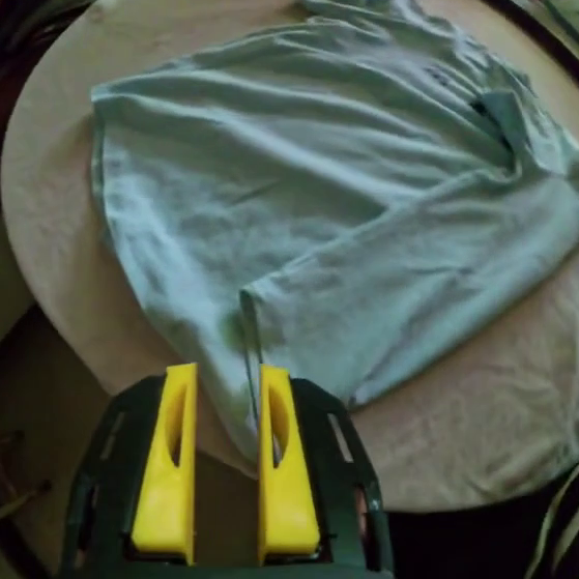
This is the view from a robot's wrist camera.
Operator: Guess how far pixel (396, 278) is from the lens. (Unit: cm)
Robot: 18.6 cm.
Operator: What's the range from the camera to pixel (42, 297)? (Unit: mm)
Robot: 181 mm.
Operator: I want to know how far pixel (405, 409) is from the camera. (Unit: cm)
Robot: 17.5 cm.
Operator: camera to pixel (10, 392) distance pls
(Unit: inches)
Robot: 30.9 in.
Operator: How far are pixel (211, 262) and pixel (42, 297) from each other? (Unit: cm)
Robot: 14.5 cm.
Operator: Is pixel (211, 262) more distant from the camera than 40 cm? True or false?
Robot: False.
